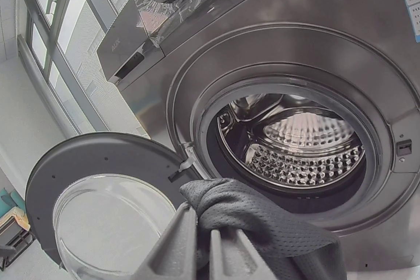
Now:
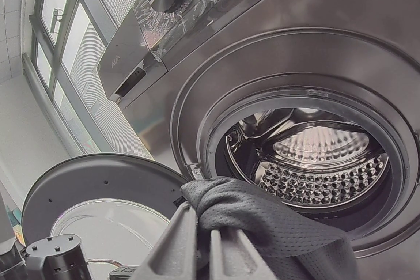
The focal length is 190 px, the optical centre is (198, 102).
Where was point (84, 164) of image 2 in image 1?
[85, 142]
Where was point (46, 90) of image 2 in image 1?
[41, 72]
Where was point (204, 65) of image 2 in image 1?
[198, 52]
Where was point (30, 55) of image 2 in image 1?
[25, 36]
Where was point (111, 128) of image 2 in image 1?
[107, 108]
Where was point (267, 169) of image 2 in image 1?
[256, 150]
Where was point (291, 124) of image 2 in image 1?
[281, 109]
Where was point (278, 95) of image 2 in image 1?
[266, 81]
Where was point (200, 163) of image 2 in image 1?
[193, 142]
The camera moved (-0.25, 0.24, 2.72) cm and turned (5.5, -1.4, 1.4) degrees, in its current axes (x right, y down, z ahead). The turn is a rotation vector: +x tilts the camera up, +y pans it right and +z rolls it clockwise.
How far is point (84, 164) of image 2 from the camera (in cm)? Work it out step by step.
In image 1: (85, 142)
Lens distortion: too large to triangulate
Estimated depth: about 31.6 cm
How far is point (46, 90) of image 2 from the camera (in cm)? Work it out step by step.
In image 1: (41, 72)
Lens distortion: too large to triangulate
Estimated depth: about 310.7 cm
